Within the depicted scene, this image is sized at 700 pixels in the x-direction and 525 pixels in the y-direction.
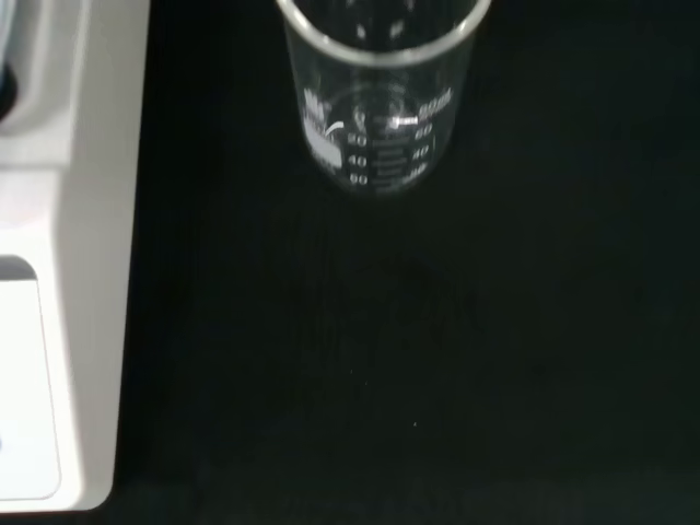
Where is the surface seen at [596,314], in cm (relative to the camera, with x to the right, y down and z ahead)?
(7.6, 1.6, 21.1)

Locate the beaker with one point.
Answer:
(377,93)

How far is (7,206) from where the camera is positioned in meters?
0.166

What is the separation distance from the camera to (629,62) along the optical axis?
0.792 feet

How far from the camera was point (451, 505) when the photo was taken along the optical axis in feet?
0.632

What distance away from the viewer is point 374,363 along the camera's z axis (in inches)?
8.12

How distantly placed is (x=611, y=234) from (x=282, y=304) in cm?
11.0

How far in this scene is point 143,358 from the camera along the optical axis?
0.208 meters

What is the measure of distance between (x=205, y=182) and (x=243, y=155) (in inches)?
0.63

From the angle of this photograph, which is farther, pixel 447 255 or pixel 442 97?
pixel 447 255

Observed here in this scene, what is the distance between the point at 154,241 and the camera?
22.0cm

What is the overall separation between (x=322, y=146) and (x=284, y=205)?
0.029 meters

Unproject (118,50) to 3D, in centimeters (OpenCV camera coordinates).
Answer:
(-7.5, -6.8, 21.5)

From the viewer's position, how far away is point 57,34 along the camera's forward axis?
0.599ft

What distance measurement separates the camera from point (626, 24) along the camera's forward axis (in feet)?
0.810

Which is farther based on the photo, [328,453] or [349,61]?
[328,453]

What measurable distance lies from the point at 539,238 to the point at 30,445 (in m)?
0.160
